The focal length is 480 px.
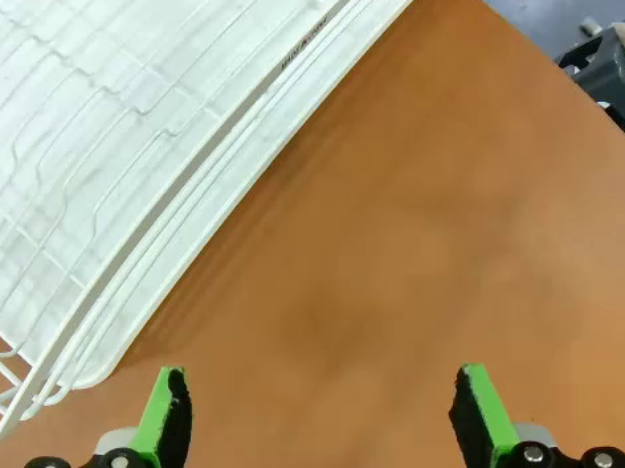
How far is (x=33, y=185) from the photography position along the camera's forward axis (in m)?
0.287

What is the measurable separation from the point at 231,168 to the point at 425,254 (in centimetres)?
13.8

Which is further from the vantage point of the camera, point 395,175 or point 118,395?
point 395,175

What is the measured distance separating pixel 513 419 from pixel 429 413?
0.066 m

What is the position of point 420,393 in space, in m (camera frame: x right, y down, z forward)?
(0.070, 0.104, 0.297)

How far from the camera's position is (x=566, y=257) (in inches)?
12.84

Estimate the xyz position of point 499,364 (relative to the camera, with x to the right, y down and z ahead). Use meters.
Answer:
(0.129, 0.090, 0.307)

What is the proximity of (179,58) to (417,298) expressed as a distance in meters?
0.230

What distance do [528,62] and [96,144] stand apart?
33.0 centimetres

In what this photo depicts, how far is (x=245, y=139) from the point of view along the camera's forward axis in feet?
0.989

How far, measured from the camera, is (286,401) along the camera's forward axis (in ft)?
0.942

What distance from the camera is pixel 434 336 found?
30.4 cm

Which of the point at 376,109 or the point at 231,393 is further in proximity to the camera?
the point at 376,109

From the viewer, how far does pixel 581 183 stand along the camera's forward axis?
33.7cm

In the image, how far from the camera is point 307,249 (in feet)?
0.992

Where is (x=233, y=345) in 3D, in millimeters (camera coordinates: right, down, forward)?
(-49, 68, 289)

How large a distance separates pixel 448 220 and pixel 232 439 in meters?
0.201

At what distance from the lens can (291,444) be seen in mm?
283

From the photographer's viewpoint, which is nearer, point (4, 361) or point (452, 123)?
point (4, 361)

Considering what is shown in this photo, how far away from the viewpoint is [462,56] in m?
0.337

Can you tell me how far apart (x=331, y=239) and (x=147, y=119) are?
14.6 cm
